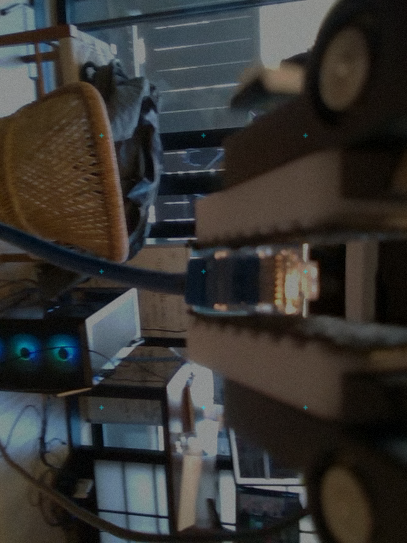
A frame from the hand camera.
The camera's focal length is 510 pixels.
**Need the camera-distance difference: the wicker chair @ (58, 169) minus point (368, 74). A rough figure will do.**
The wicker chair @ (58, 169) is 1.3 m farther back.

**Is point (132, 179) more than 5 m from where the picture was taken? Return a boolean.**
false

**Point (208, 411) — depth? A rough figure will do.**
It's roughly 2.1 m from the lens.

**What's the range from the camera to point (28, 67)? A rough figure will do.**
It's roughly 2.2 m from the lens.

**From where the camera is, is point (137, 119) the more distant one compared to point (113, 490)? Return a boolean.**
false

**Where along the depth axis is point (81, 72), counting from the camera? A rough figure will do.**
The camera is 1.8 m from point (81, 72).

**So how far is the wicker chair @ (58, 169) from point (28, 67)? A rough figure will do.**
roughly 1.1 m

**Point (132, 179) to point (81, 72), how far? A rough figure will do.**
It's about 0.4 m.

